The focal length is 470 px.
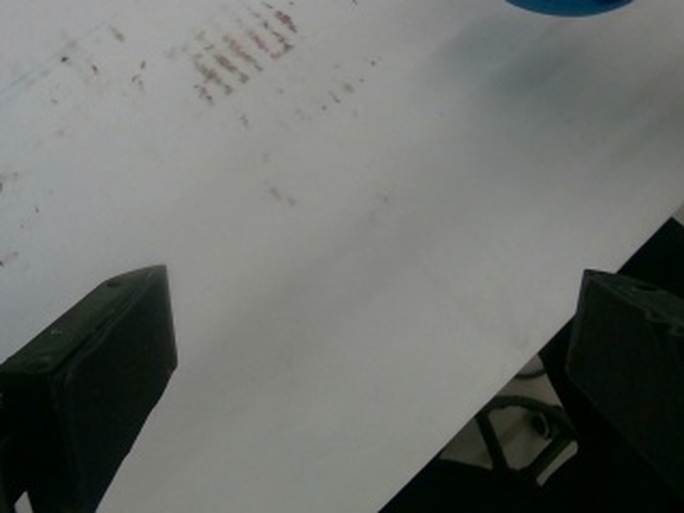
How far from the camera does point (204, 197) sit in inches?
9.81

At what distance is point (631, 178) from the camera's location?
0.953 ft

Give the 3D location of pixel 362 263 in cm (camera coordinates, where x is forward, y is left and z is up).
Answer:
(25.7, -1.1, -0.4)

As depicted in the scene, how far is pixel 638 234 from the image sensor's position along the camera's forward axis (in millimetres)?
286

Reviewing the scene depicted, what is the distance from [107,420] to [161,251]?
0.603 feet

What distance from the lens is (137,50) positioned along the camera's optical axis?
0.255 m

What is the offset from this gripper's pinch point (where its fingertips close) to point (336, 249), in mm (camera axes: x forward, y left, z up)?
(142, 8, 12)

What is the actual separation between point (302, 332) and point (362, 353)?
3.4 cm

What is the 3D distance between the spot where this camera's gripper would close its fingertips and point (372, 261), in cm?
14.5

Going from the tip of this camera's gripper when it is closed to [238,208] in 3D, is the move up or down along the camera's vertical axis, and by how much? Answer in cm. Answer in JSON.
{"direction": "up", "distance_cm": 3.4}

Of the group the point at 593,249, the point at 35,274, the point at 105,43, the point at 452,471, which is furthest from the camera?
the point at 452,471

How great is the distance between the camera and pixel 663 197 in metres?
0.292

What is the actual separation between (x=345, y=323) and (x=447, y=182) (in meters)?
0.101

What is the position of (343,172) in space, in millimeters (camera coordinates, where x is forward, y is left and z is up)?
(263, 0, 48)

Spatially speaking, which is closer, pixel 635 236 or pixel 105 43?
pixel 105 43

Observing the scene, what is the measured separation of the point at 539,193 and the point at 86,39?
0.275 m

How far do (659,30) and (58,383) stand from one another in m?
0.387

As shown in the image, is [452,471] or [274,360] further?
[452,471]

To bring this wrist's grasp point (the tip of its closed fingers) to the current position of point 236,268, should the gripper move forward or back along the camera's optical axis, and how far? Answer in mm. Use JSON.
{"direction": "forward", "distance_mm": 133}

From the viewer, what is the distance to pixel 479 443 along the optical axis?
0.812 metres

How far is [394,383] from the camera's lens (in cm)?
25.1

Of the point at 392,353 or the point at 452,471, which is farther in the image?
the point at 452,471

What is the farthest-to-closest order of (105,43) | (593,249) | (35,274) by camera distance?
(593,249) → (105,43) → (35,274)

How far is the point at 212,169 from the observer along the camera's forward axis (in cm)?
25.2

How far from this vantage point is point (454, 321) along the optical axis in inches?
10.26

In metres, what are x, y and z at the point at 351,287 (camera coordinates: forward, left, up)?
(0.255, -0.005, -0.017)

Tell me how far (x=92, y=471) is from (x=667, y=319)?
90 mm
